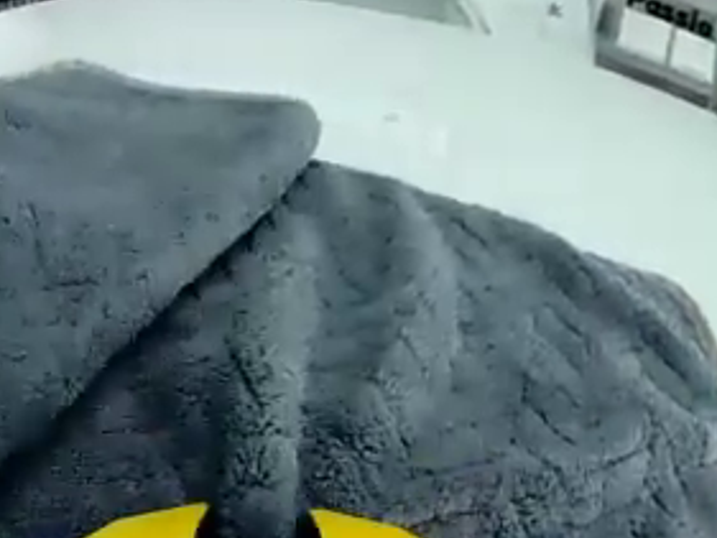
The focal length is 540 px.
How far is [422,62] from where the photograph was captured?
21.96 inches

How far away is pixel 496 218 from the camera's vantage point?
0.251 m

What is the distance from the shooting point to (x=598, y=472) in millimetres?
140

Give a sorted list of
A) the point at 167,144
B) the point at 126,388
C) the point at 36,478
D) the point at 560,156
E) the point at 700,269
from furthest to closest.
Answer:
the point at 560,156
the point at 700,269
the point at 167,144
the point at 126,388
the point at 36,478

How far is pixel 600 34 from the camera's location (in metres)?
1.956

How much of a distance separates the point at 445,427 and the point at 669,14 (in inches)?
105.43

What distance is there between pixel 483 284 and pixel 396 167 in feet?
0.395

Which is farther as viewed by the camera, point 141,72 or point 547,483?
point 141,72

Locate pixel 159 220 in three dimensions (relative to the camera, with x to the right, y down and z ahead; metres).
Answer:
(-0.067, -0.017, 0.172)

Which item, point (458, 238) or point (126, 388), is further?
point (458, 238)

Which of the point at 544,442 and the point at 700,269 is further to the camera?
the point at 700,269

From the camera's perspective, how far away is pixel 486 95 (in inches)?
19.07

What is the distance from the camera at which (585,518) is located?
0.419 ft

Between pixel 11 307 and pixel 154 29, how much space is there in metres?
0.548

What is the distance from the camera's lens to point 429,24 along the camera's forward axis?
0.839 m

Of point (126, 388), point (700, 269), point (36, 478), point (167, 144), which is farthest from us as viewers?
point (700, 269)

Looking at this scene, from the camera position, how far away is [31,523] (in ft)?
0.324

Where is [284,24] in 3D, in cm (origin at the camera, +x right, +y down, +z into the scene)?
(-8.7, -32.6, 66.1)

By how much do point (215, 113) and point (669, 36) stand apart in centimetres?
224.0

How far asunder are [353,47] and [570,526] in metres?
0.556

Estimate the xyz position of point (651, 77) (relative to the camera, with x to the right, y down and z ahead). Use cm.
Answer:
(128.3, -78.0, 194.3)

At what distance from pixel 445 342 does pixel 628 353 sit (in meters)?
0.080

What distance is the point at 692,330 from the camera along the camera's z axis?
211 millimetres
